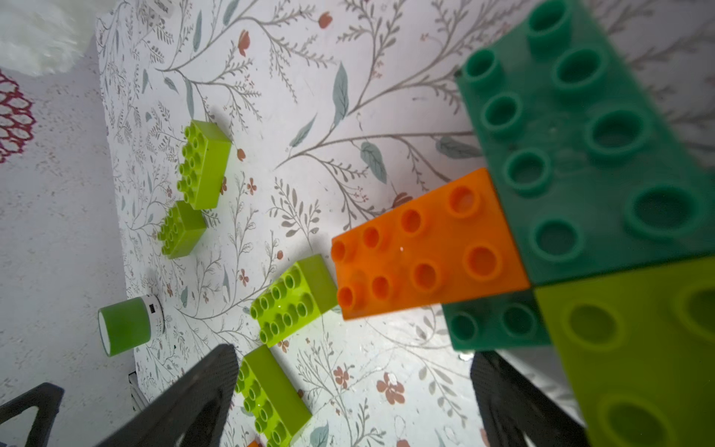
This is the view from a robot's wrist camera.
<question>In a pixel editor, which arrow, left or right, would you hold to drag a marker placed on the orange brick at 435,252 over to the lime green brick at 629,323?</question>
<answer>Right.</answer>
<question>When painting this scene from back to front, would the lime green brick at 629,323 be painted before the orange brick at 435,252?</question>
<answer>No.</answer>
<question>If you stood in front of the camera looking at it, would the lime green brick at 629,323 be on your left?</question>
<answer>Yes.</answer>
